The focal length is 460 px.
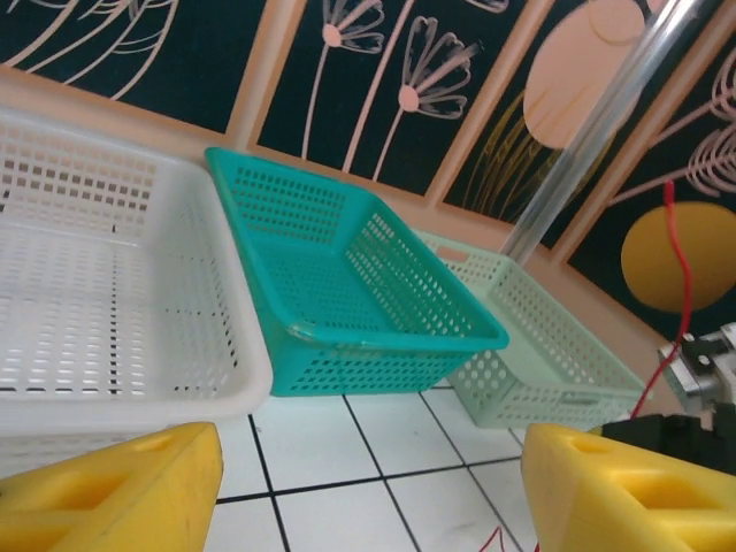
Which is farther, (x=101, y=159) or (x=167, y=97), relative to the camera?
(x=167, y=97)

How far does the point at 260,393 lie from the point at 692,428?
265mm

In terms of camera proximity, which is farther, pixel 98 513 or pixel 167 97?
pixel 167 97

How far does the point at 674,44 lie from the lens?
76.2 centimetres

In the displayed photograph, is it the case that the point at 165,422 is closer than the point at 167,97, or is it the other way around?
the point at 165,422

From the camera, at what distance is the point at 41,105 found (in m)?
0.496

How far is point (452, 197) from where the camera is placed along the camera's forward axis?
2.683 feet

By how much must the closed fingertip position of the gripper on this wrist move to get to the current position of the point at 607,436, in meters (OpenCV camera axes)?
(0.159, 0.070, 0.205)

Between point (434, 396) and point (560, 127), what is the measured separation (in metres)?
0.588

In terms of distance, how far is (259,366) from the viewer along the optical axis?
0.268 m

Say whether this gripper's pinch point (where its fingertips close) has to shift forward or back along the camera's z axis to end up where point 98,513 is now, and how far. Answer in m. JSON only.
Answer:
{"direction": "back", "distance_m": 0.034}

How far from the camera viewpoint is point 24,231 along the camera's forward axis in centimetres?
42.9

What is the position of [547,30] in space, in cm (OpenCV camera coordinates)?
(28.2, -38.5, 69.9)

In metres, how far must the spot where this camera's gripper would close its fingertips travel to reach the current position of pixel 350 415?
0.342

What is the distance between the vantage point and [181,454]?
7.7 centimetres

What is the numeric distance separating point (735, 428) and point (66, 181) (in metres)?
0.558

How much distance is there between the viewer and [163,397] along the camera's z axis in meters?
0.344

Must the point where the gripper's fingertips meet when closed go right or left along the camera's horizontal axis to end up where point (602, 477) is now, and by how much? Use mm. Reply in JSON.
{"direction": "right", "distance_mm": 34}

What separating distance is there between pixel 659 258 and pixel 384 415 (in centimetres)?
57.2

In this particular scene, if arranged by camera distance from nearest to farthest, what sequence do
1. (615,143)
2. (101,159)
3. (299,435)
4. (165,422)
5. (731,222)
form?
(165,422)
(299,435)
(101,159)
(731,222)
(615,143)

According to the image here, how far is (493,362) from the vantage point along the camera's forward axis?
48.0cm

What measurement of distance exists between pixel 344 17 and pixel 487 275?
470mm

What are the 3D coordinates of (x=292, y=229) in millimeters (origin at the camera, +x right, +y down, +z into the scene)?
(-104, -70, 647)

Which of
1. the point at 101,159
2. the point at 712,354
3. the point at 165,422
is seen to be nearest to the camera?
the point at 165,422

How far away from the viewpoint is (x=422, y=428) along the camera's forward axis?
17.76 inches

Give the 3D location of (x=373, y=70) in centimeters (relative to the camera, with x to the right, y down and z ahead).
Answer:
(1.0, -28.7, 62.5)

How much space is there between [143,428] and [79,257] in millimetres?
297
